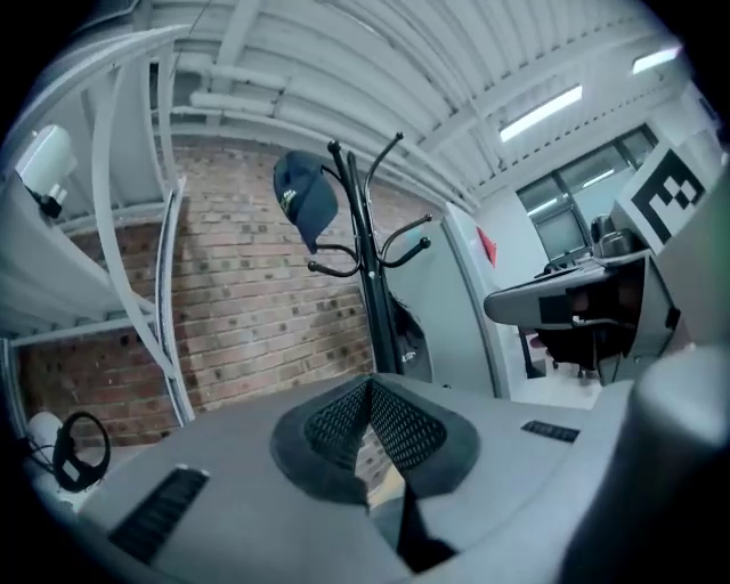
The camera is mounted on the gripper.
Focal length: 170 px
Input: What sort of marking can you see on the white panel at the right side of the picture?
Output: It has a blocky black-and-white square pattern, like a fiducial marker.
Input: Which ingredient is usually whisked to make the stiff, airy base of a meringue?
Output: Egg whites
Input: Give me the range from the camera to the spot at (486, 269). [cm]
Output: Approx. 49.6 centimeters.
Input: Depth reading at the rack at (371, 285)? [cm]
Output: Approx. 35.2 centimeters.
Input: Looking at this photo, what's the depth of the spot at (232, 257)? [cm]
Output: Approx. 58.7 centimeters.
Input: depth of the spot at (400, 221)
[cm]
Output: Approx. 145.3 centimeters.
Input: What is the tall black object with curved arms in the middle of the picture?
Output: A coat stand
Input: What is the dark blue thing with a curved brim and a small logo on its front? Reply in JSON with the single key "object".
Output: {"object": "cap"}
